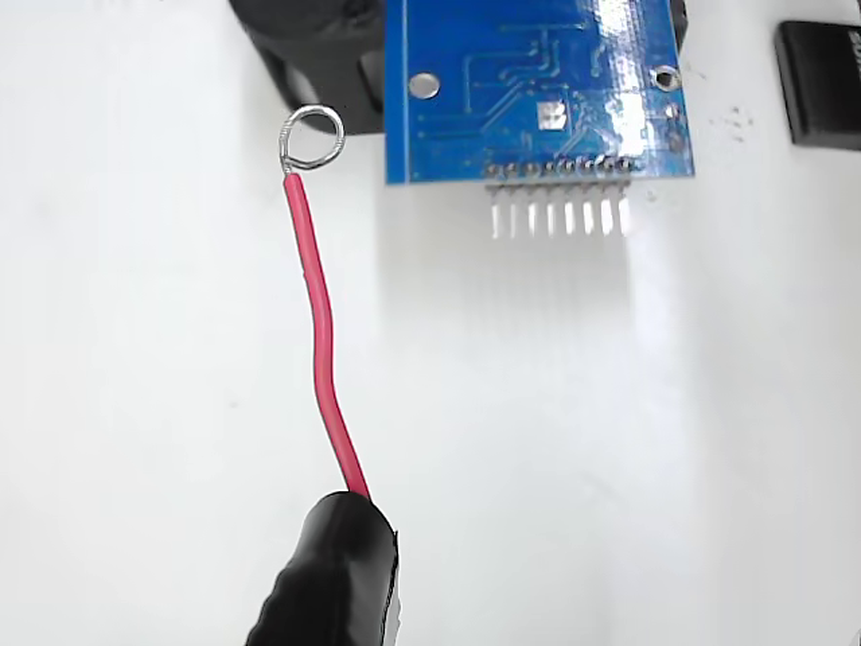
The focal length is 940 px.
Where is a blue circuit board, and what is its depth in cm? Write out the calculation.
Pixel: (538, 88)
Edge pixels: (386, 92), (682, 92)
Size in the image = 682 - 386 = 296 px
True size ~ 8.7 cm
Depth = focal length * true size / size in the image = 940 * 8.7 / 296 = 27.6 cm
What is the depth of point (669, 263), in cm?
33.0
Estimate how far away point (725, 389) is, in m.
0.318
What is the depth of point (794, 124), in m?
0.333
